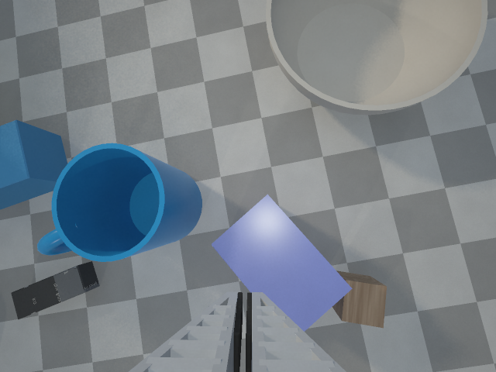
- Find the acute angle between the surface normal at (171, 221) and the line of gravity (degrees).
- 90 deg
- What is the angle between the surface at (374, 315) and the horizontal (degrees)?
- 0 deg
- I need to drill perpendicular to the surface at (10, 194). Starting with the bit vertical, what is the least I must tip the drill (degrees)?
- 90 deg
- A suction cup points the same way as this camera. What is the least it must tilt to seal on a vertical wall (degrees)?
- 83 deg
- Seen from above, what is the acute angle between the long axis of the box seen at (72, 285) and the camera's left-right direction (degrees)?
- 22 deg
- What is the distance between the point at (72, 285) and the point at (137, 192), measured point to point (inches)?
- 3 in
